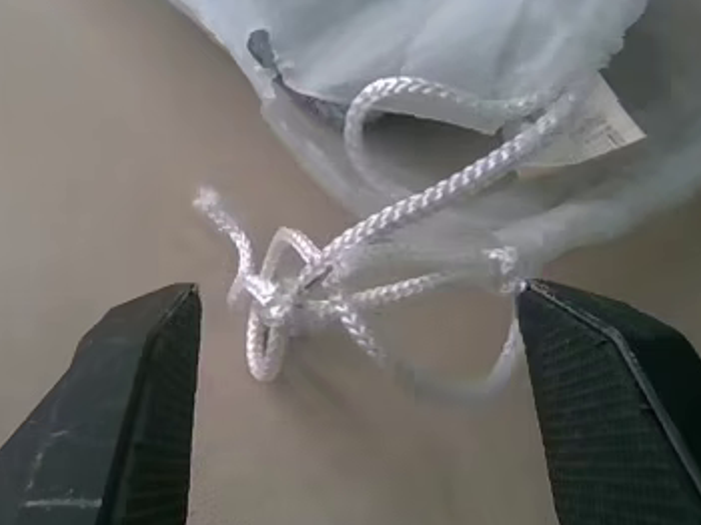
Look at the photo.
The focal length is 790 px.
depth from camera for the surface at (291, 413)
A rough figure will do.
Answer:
About 13 centimetres
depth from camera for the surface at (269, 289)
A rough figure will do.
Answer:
About 14 centimetres
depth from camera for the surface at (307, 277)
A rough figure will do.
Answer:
About 14 centimetres
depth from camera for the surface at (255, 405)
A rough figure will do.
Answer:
About 13 centimetres
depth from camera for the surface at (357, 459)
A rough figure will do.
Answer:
About 13 centimetres
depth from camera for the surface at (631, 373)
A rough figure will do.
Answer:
About 7 centimetres
